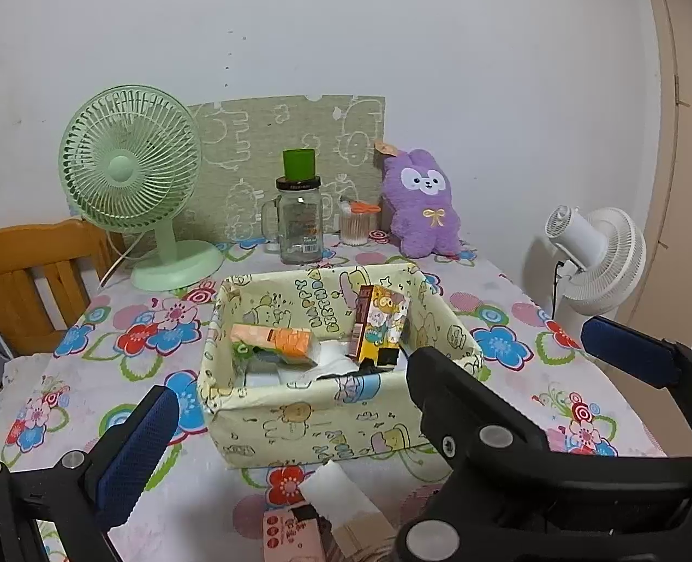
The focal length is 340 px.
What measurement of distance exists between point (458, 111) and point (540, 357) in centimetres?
52.5

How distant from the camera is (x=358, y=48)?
0.53 m

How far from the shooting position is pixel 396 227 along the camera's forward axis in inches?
23.35

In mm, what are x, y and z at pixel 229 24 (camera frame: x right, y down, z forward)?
(-198, -472, 453)

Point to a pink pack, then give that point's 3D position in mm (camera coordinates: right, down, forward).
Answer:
(296, 561), at (-26, 173, 152)

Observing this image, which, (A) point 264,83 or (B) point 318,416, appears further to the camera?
(A) point 264,83

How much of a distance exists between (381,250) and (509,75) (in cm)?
52.3

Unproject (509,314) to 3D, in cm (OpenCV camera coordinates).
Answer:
(23.1, 4.4, 43.3)

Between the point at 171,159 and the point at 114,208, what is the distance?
4.11 inches

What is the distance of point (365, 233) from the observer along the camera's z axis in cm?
62.5

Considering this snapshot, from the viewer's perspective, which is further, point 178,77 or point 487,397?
point 178,77

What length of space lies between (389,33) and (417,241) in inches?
16.38

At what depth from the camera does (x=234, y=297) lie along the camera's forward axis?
11.98 inches

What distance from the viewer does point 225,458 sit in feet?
0.71

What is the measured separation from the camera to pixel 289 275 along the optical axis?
0.32m

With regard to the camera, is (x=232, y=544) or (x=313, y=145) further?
(x=313, y=145)

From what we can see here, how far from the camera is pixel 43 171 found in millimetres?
464

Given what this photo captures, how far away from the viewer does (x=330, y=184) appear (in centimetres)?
64.7
